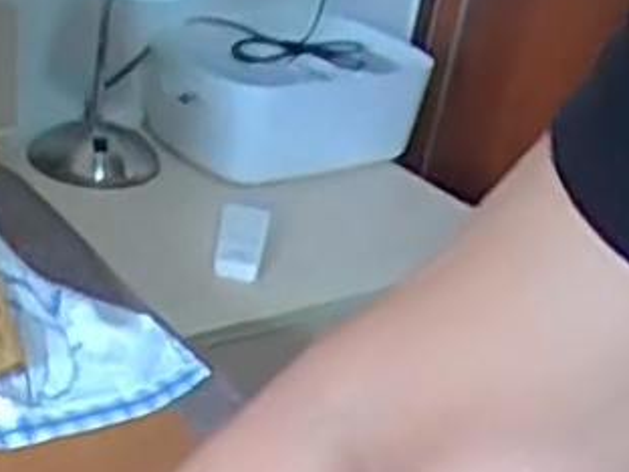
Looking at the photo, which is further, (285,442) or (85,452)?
(85,452)

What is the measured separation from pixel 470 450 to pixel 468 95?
50.51 inches

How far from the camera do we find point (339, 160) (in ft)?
4.444

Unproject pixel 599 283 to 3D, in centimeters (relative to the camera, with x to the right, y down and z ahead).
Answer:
(7.2, 1.2, 32.9)

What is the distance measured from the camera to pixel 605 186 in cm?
32.7

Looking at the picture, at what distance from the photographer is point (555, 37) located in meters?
1.539

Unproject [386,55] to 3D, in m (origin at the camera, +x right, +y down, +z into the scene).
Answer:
(0.082, -0.211, 1.478)

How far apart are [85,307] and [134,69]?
58.4 cm

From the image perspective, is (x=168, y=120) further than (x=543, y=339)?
Yes

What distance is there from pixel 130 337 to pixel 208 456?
1.656 ft

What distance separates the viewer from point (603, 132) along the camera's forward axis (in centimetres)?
32.9

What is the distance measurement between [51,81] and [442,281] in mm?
982

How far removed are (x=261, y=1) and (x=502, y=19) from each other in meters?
0.328

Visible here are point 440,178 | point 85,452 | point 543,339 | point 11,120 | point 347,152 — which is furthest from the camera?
point 440,178

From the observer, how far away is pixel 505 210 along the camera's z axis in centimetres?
35.6

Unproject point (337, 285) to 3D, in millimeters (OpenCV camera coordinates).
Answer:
(26, 57, 1443)

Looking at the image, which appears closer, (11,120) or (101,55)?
(11,120)

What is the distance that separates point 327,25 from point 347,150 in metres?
0.196

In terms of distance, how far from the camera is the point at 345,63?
148.1cm

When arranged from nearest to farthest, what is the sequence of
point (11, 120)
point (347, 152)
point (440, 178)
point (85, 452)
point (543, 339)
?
point (543, 339) < point (85, 452) < point (11, 120) < point (347, 152) < point (440, 178)

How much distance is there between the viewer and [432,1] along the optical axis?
1.654 meters

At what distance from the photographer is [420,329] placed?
1.186 ft

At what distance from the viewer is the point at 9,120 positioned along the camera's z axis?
1.203 m
